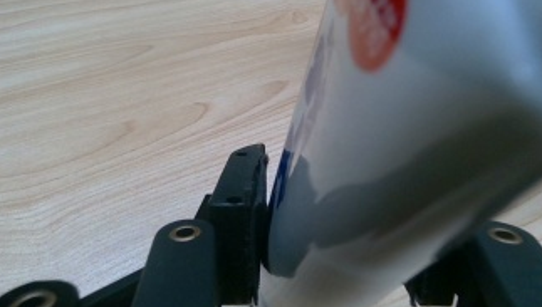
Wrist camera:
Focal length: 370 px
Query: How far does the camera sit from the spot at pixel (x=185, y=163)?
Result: ~7.5 in.
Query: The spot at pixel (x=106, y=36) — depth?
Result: ~9.7 in.
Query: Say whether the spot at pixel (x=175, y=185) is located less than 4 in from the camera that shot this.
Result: Nope.
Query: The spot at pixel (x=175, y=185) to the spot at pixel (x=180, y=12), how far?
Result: ~5.6 in.
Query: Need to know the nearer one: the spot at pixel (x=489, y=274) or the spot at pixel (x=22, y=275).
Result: The spot at pixel (x=489, y=274).
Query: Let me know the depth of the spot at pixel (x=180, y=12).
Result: ~10.3 in.
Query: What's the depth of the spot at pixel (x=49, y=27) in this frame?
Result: ~9.8 in.
